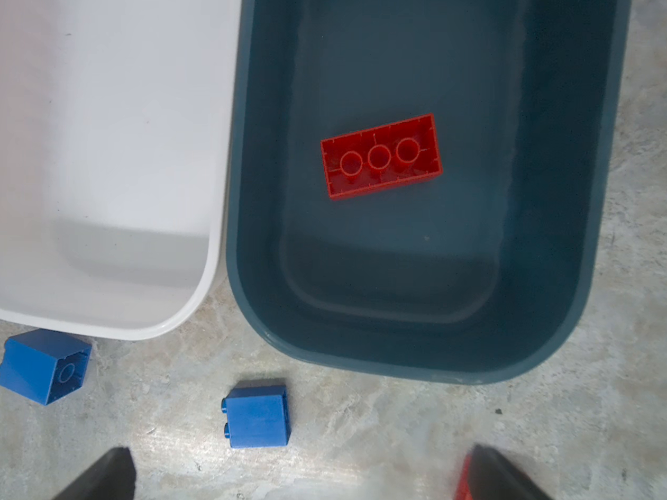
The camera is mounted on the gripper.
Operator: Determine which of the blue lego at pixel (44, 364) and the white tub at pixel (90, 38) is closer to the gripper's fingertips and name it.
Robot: blue lego
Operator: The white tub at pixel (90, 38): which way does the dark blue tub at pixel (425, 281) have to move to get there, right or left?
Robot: left
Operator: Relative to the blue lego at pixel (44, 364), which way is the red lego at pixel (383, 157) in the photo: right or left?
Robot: right
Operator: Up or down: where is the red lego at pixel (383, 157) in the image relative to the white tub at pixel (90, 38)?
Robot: down
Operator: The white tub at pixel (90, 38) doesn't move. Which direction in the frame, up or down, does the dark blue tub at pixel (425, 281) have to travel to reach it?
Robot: up
